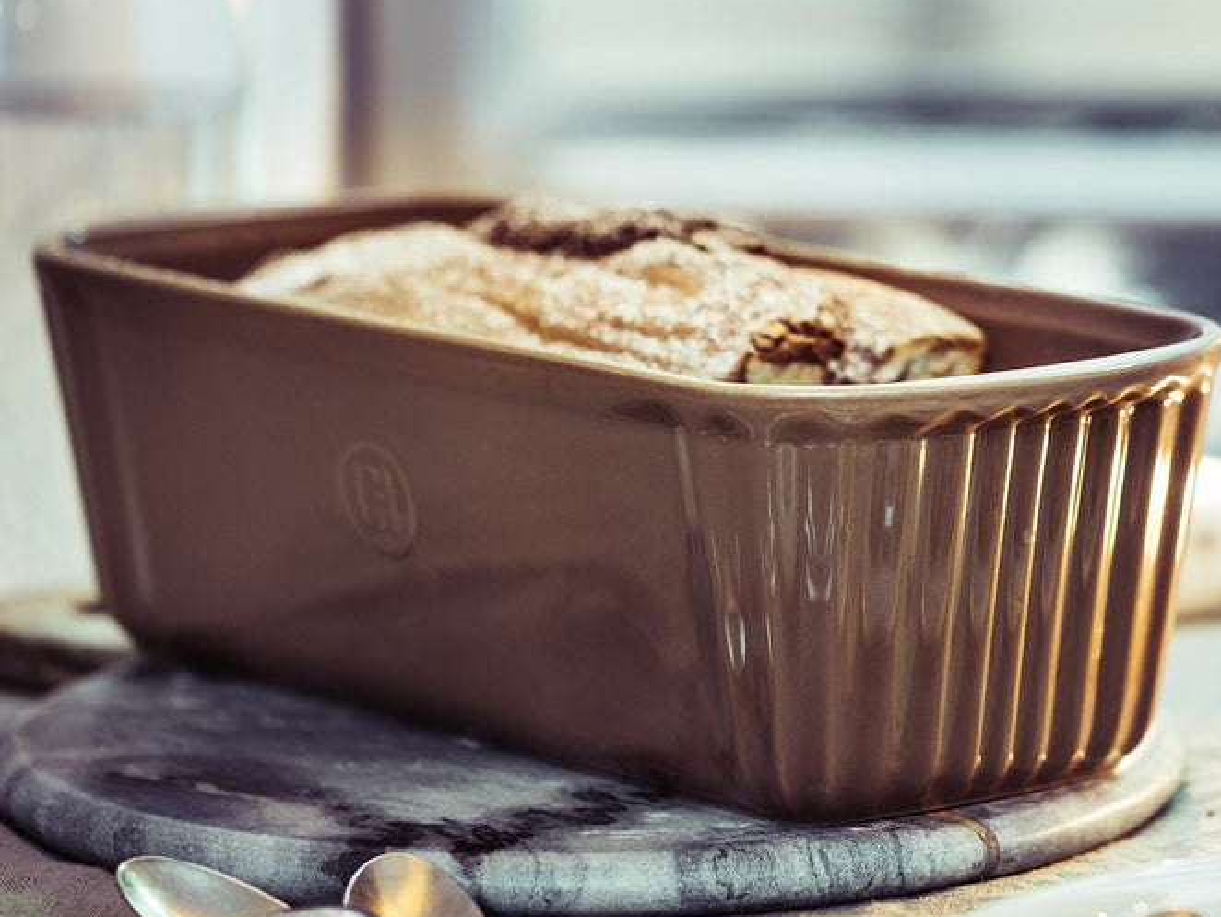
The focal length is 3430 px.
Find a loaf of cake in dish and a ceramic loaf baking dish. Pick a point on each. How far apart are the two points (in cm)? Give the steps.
Loaf of cake in dish: at (633, 294), depth: about 81.4 cm
Ceramic loaf baking dish: at (637, 523), depth: about 73.8 cm
Gap across the image: about 5.4 cm
Depth gap = 81.4 - 73.8 = 7.6 cm
Straight-line distance = sqrt(gap across the image^2 + depth gap^2) = sqrt(5.4^2 + 7.6^2) = 9.3 cm
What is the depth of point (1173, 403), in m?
0.755
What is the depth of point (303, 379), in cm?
80.9
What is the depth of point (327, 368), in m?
0.801
